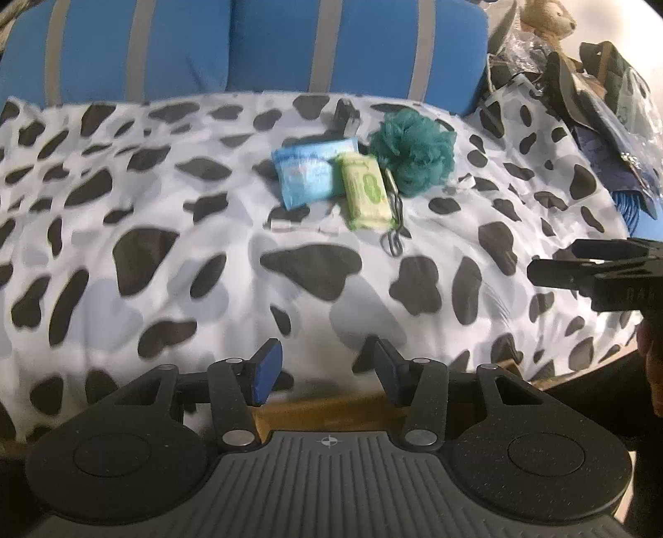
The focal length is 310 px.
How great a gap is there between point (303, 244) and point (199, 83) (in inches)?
17.78

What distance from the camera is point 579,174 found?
0.465m

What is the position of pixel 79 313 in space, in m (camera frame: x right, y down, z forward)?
(-0.254, 0.043, 0.231)

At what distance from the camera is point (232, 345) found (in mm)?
260

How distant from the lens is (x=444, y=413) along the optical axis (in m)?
0.067

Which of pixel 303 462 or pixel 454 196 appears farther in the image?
pixel 454 196

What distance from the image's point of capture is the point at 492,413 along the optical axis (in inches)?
2.48

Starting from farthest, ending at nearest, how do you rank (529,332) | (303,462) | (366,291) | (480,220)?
(480,220) → (529,332) → (366,291) → (303,462)

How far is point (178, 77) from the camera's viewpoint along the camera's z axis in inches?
18.78

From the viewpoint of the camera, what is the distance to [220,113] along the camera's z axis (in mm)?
499

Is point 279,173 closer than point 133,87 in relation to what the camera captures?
Yes

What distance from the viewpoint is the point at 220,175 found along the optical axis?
399 millimetres

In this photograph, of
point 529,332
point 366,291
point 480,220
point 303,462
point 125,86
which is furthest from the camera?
point 125,86

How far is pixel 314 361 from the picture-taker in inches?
10.92

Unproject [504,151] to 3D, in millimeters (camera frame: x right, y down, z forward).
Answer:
(398, -273, 593)

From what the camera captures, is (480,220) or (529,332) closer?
(529,332)

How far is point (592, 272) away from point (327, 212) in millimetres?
306

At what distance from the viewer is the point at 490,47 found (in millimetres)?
611

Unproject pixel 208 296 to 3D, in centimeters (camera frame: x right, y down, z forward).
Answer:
(-11.6, 2.6, 27.3)

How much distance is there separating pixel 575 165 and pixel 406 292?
52.0 centimetres

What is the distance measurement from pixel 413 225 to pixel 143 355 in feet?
1.131

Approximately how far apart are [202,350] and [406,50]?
0.678 meters

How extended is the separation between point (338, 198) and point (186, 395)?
1.161ft
